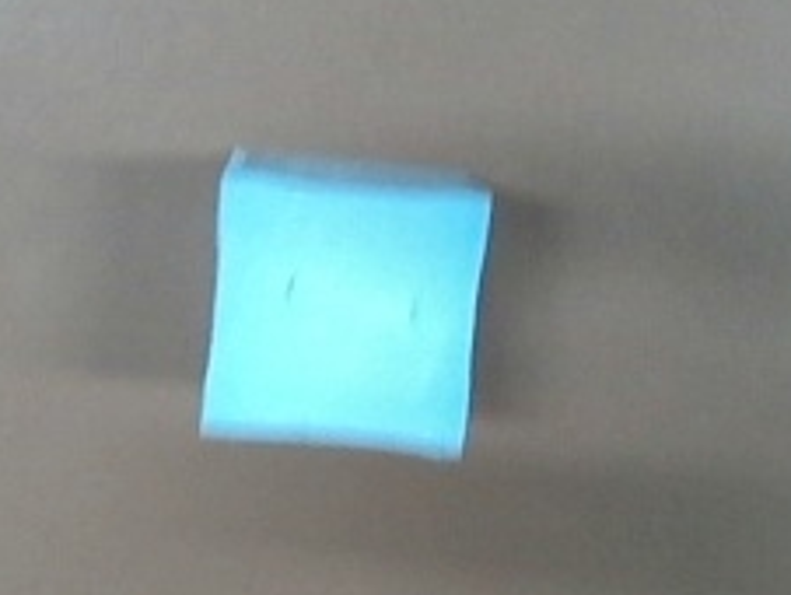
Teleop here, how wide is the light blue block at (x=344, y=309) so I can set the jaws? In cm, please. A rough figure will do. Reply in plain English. A grasp on the light blue block at (x=344, y=309) requires a jaw opening of about 6 cm.
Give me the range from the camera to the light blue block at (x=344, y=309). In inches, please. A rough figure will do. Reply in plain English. Measured from the camera, the light blue block at (x=344, y=309) is 12 in away.
